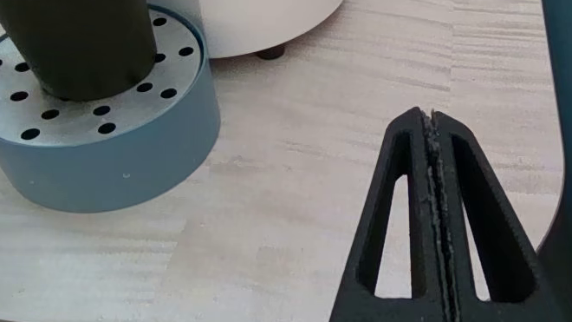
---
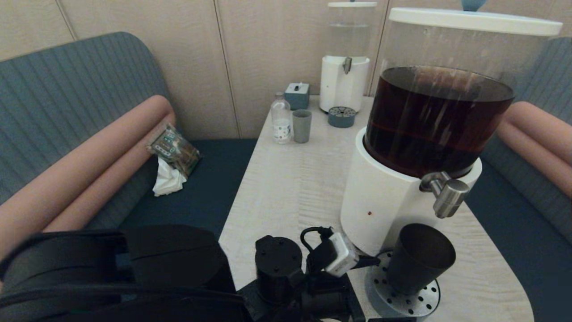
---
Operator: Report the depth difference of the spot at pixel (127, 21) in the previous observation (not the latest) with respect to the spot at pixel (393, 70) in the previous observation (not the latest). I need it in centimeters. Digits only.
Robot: -8.6
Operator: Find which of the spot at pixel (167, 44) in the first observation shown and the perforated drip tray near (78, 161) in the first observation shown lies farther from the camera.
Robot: spot at pixel (167, 44) in the first observation shown
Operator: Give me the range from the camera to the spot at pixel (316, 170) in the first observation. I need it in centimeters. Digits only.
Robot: 31.1
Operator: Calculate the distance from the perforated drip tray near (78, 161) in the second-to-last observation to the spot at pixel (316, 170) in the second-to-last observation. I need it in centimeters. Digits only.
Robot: 11.7
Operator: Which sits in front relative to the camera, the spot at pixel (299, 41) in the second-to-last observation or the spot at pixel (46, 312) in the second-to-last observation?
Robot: spot at pixel (46, 312) in the second-to-last observation
